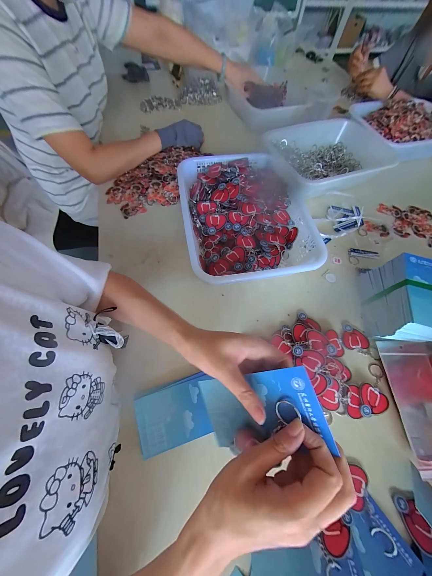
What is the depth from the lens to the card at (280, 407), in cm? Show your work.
Edges: (199, 381), (339, 456)
Actual size parallel to the image plane: about 17.3 cm
Apparent size = sqrt((339 - 199)^2 + (456 - 381)^2) = 159 px
Focal length: about 190 px
Distance from the camera = focal length * actual size / apparent size = 190 * 17.3 / 159 = 20.7 cm
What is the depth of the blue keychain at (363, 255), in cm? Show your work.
Edges: (347, 253), (379, 257)
Actual size parallel to the image plane: about 7.7 cm
Apparent size = sqrt((379 - 347)^2 + (257 - 253)^2) = 32 px
Distance from the camera = focal length * actual size / apparent size = 190 * 7.7 / 32 = 45.7 cm
